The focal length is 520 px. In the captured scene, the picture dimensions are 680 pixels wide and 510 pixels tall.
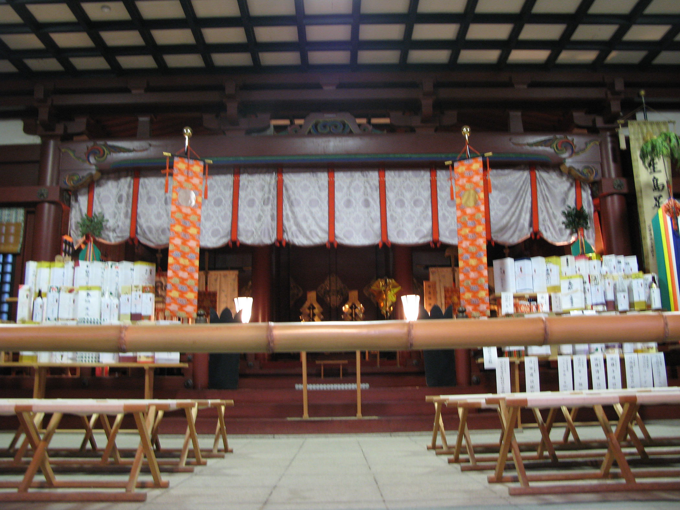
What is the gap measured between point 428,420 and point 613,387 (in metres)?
2.08

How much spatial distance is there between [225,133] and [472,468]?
6.46 m

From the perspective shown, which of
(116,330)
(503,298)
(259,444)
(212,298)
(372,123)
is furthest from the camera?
(212,298)

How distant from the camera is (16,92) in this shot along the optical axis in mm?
8148

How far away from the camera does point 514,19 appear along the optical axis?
7039 millimetres

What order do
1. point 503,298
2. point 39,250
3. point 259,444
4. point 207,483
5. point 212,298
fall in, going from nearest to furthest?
point 207,483, point 259,444, point 503,298, point 39,250, point 212,298

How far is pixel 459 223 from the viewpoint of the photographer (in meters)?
7.32

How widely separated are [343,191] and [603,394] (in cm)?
577

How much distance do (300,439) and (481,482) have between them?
2974mm

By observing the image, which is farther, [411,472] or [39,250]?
[39,250]

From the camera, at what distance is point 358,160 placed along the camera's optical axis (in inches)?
314

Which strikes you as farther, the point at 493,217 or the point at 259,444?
the point at 493,217

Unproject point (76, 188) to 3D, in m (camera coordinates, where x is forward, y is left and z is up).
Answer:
(8.00, 4.06, 1.03)

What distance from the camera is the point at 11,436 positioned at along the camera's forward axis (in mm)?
5934

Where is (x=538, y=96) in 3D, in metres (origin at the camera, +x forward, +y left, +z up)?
(8.03, -3.06, 2.44)

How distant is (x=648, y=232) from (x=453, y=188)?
9.24ft

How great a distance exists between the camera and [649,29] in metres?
7.32

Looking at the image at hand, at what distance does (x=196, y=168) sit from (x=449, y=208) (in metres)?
3.85

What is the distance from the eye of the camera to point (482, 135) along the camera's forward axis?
8000 mm

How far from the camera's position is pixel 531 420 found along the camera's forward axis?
20.5ft

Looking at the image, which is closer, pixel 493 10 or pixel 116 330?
pixel 116 330

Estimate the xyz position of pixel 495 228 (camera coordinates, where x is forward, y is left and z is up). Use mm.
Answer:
(7898, -2368, 398)

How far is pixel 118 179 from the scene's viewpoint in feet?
27.0
